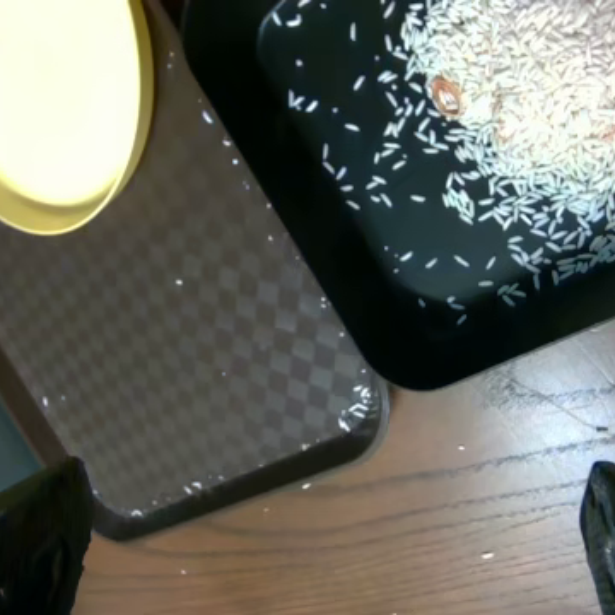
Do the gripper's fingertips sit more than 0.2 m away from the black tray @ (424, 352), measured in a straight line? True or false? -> False
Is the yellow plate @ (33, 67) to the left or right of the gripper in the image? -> left
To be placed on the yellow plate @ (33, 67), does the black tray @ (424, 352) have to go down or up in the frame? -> up
